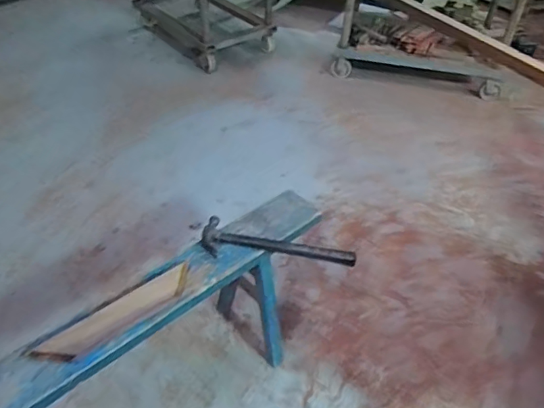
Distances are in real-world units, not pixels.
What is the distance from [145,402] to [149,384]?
0.174 ft

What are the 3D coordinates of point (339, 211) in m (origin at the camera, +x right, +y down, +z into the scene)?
(0.305, 0.033, 2.107)

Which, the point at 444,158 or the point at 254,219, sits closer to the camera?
the point at 254,219

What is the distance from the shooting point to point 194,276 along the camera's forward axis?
1162 mm

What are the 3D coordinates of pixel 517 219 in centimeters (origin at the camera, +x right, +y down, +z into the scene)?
(112.4, 7.0, 214.6)

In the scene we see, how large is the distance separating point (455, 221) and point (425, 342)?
0.670 meters

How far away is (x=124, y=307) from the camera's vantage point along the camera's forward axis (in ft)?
3.485

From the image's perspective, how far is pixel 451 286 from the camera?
1.819 meters

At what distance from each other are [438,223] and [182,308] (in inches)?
53.63

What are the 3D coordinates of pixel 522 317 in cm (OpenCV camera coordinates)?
(90.6, 41.1, 170.2)

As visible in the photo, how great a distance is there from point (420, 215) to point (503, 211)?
1.448ft

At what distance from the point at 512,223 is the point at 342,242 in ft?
2.603

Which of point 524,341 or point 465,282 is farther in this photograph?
point 465,282

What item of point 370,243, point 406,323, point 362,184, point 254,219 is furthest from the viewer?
point 362,184

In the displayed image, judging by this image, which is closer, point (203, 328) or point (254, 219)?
point (254, 219)

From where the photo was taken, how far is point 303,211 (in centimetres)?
137.9

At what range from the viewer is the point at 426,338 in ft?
5.428

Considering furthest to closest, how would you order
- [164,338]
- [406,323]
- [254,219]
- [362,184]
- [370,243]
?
1. [362,184]
2. [370,243]
3. [406,323]
4. [164,338]
5. [254,219]

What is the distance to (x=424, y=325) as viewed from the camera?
169.0 centimetres

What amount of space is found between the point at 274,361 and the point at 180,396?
0.315 m

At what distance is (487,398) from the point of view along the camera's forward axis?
147.5 cm

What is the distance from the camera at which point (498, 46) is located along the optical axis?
1.324 metres

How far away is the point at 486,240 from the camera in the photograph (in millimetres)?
2000
